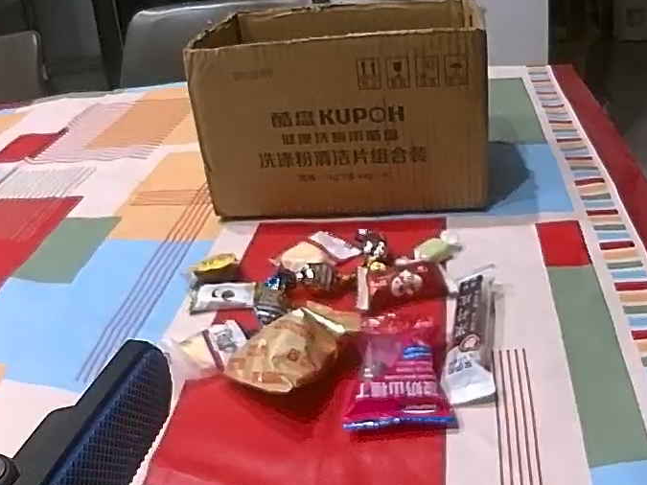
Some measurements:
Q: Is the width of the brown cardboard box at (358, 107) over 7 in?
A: Yep.
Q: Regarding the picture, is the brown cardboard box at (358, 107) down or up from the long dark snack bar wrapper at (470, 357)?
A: Up.
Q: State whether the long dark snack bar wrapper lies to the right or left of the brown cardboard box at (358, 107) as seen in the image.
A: Right.
